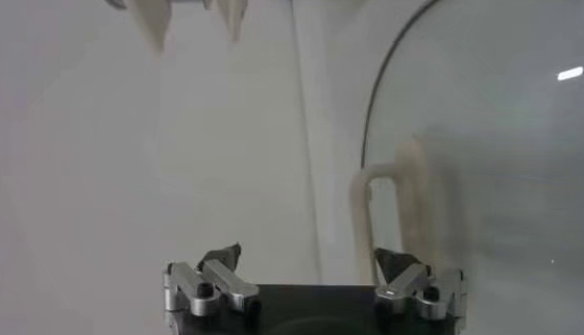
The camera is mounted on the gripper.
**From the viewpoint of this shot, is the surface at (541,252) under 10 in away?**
Yes.

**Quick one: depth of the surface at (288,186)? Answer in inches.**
23.1 in.

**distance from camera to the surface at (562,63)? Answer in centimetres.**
15.3 cm.

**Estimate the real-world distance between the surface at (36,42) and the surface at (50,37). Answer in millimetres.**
21 mm.

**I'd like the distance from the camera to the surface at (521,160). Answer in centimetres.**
18.0 cm.

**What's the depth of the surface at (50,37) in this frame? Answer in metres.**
0.543 m.

